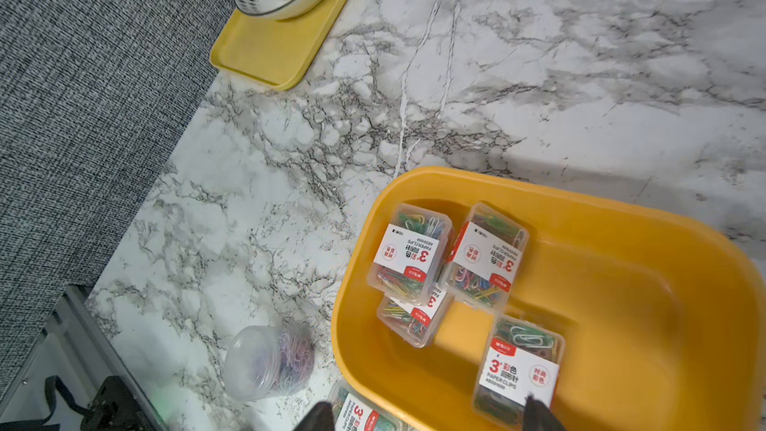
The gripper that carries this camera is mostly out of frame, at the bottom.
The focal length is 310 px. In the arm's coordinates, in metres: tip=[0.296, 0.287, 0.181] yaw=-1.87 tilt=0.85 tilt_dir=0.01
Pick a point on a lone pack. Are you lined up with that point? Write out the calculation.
Lone pack: pixel (517, 360)
Where the gripper would land if it went straight down: (494, 389)
Gap right in the image ≈ 0.017 m
Gap up in the image ≈ 0.018 m
Image right, in the arm's axes = (cos(yaw), sin(yaw)) = (cos(-1.87), sin(-1.87)) = (-0.295, -0.956)
Image up, in the arm's axes = (-sin(yaw), cos(yaw)) = (0.956, -0.295)
Move = gap right * image right + gap up * image up = 0.017 * (-0.295, -0.956) + 0.018 * (0.956, -0.295) = (0.012, -0.022) m
Goal = tip + move = (0.296, 0.287) + (0.012, -0.022) = (0.308, 0.265) m
Length of the move = sqrt(0.012^2 + (-0.022)^2) = 0.025 m
Lined up (within 0.02 m)? 0.025 >= 0.02, so no
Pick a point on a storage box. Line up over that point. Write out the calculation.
Storage box: pixel (691, 360)
Where the gripper would land if it went straight down: (494, 389)
Gap right in the image ≈ 0.123 m
Gap up in the image ≈ 0.018 m
Image right, in the arm's axes = (cos(yaw), sin(yaw)) = (cos(-1.87), sin(-1.87)) = (-0.295, -0.956)
Image up, in the arm's axes = (-sin(yaw), cos(yaw)) = (0.956, -0.295)
Move = gap right * image right + gap up * image up = 0.123 * (-0.295, -0.956) + 0.018 * (0.956, -0.295) = (-0.019, -0.123) m
Goal = tip + move = (0.296, 0.287) + (-0.019, -0.123) = (0.277, 0.164) m
Length of the move = sqrt((-0.019)^2 + (-0.123)^2) = 0.124 m
Lined up before moving (within 0.02 m)? 0.124 >= 0.02, so no
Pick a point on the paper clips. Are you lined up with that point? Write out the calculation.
Paper clips: pixel (485, 257)
Where the gripper would land if it went straight down: (494, 389)
Gap right in the image ≈ 0.001 m
Gap up in the image ≈ 0.087 m
Image right, in the arm's axes = (cos(yaw), sin(yaw)) = (cos(-1.87), sin(-1.87)) = (-0.295, -0.956)
Image up, in the arm's axes = (-sin(yaw), cos(yaw)) = (0.956, -0.295)
Move = gap right * image right + gap up * image up = 0.001 * (-0.295, -0.956) + 0.087 * (0.956, -0.295) = (0.083, -0.027) m
Goal = tip + move = (0.296, 0.287) + (0.083, -0.027) = (0.379, 0.260) m
Length of the move = sqrt(0.083^2 + (-0.027)^2) = 0.087 m
Lined up (within 0.02 m)? 0.087 >= 0.02, so no
